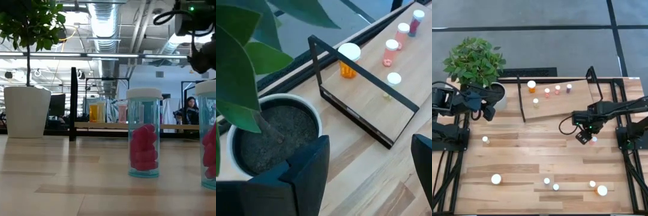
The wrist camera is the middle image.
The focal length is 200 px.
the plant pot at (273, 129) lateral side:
left
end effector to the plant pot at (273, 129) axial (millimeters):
139
